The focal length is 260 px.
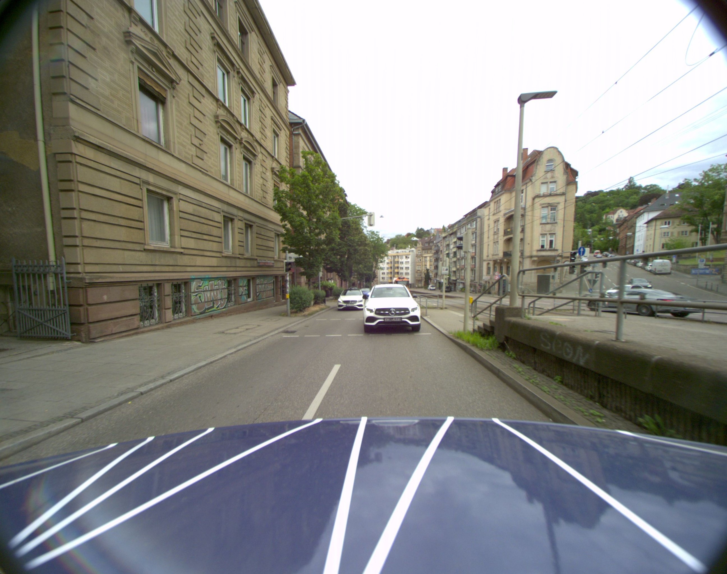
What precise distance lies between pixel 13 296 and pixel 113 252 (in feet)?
8.98

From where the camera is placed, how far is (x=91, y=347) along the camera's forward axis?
6489 mm

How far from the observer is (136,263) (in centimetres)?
771

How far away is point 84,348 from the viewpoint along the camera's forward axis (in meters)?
6.42

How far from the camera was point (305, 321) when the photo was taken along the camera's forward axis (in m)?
12.1

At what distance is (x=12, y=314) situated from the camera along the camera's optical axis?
666cm

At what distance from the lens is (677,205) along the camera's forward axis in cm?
6103

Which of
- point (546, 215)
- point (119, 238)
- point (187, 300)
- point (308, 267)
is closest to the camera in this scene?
point (119, 238)

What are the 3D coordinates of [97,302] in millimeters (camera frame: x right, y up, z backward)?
(-6921, -338, -6597)

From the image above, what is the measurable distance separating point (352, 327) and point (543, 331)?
24.0 ft

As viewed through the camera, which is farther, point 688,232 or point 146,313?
point 688,232

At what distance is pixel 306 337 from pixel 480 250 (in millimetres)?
55418

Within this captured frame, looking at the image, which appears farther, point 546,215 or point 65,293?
point 546,215

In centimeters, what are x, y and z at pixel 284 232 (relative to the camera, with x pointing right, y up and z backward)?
(-603, 430, -1904)

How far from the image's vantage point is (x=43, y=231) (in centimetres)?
614

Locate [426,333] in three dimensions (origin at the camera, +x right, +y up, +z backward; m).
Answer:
(2.09, -1.48, -8.63)

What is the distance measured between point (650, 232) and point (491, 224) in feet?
193

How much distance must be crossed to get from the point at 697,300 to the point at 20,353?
23.1 meters

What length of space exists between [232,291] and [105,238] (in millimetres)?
6327

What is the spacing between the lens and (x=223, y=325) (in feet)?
33.7

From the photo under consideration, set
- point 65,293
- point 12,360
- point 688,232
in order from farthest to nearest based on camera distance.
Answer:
point 688,232 > point 65,293 > point 12,360

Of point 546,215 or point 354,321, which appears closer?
point 354,321

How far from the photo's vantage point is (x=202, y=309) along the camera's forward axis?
10490 millimetres
